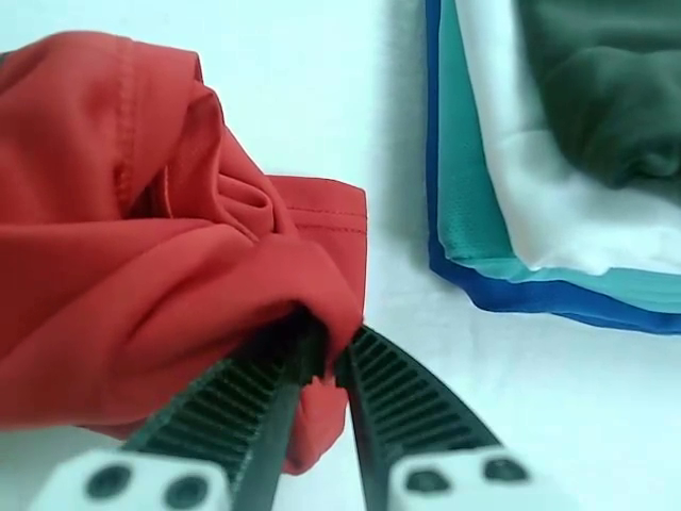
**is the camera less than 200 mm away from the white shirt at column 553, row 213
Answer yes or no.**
Yes.

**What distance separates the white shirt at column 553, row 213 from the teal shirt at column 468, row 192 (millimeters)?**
About 30 mm.

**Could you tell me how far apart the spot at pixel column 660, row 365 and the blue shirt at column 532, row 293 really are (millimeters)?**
About 71 mm.

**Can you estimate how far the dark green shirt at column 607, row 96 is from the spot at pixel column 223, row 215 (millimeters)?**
About 105 mm.

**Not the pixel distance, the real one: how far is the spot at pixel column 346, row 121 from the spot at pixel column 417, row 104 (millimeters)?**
About 29 mm.

